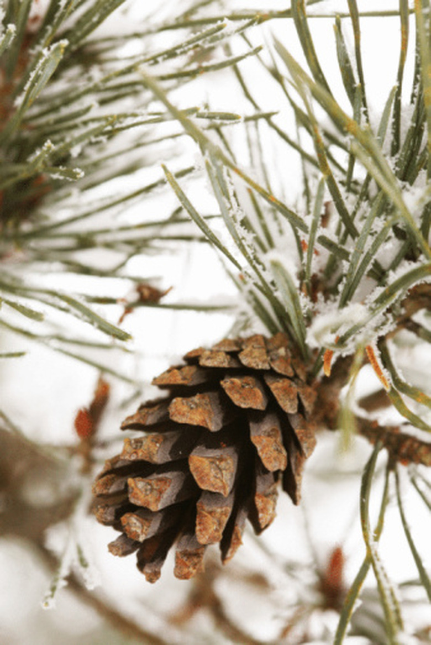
**Question:** How much distance separates the camera from pixel (x=213, y=398)?
**Answer:** Approximately 15.8 cm

**Question:** How far does the camera sit from the pine cone at (x=210, y=455)?
**Answer:** Approximately 15.0 cm

**Question:** Say whether pixel (x=269, y=375) is located less than 9 cm from the camera that shot this.
**Answer:** No

**Question:** What's the distance to pixel (x=398, y=131) from the camera position?
**Answer:** Approximately 15.5 cm

**Question:** Estimate the distance from the camera to pixel (x=414, y=181).
**Answer:** Approximately 15.3 cm

**Question:** Pixel (x=414, y=181) is how far from the pine cone at (x=210, y=455)?
**Answer:** Approximately 5.9 cm

**Question:** Distance between pixel (x=398, y=131) and pixel (x=213, y=398) please
**Answer:** Approximately 5.8 cm

